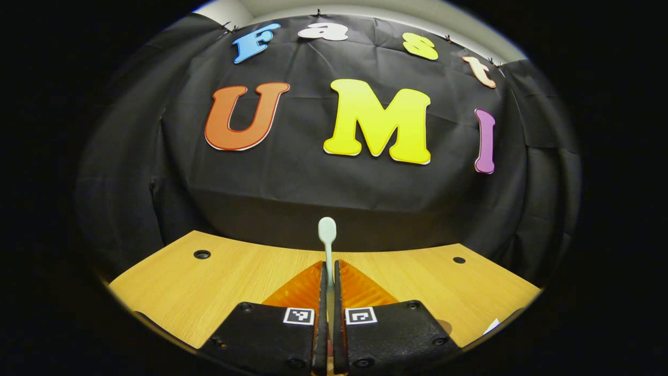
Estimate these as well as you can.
In three-dimensional space, how far apart are the point at x=374, y=299 and the point at x=478, y=189 (centimetres)? Answer: 68.3
How far apart, point to point, are the point at x=352, y=245 and the point at x=380, y=91 (centimetres)? Answer: 56.9
Need depth of the point at x=300, y=292 from the camera. (in centimetres) Answer: 9.0
What's the range from the camera to the point at x=300, y=82 (centimetres)? Answer: 45.8
How far does the camera sit from the point at x=239, y=251 (centimetres)? Answer: 40.4
Work out how much farther the point at x=352, y=245 lies from the camera than the point at x=374, y=299 does. (in centimetres) Answer: 41.7
